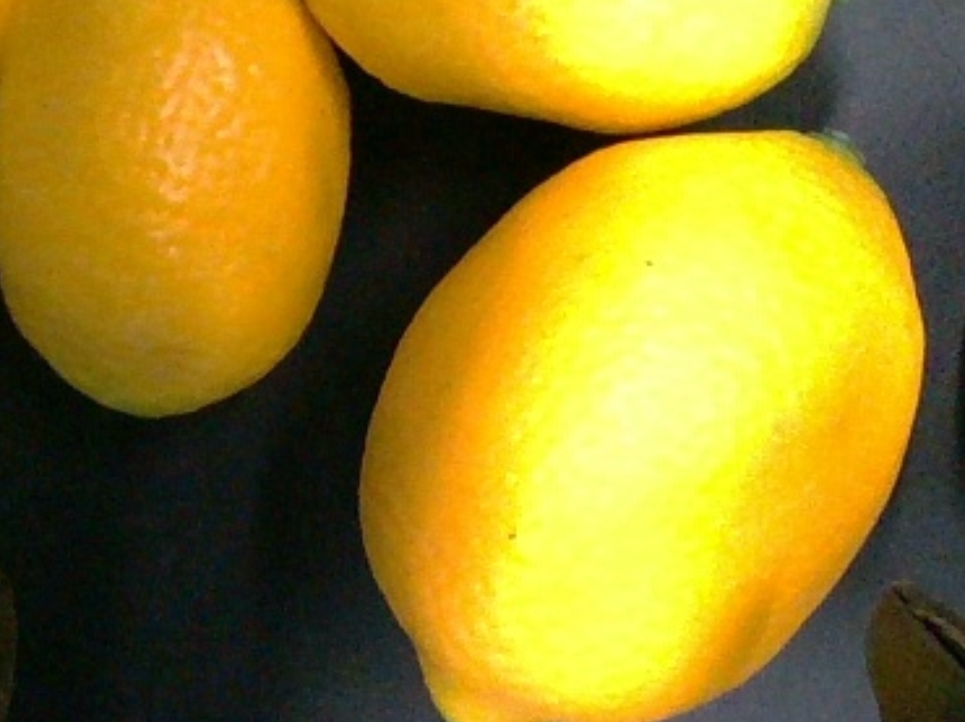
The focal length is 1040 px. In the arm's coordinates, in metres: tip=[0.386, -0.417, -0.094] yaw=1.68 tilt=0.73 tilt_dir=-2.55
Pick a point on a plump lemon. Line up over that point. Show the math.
Plump lemon: pixel (640, 426)
Going straight down, the gripper lands at: (492, 597)
Error right in the image: about 0.017 m
Error up in the image: about 0.020 m
Image right, in the arm's axes = (cos(yaw), sin(yaw)) = (cos(1.68), sin(1.68)) = (-0.109, 0.994)
Image up, in the arm's axes = (-sin(yaw), cos(yaw)) = (-0.994, -0.109)
Move = error right * image right + error up * image up = 0.017 * (-0.109, 0.994) + 0.020 * (-0.994, -0.109) = (-0.022, 0.015) m
New position = tip + move = (0.386, -0.417) + (-0.022, 0.015) = (0.364, -0.402) m
Distance to move = sqrt((-0.022)^2 + 0.015^2) = 0.027 m
Lined up to begin with (within 0.02 m)? 0.027 >= 0.02, so no
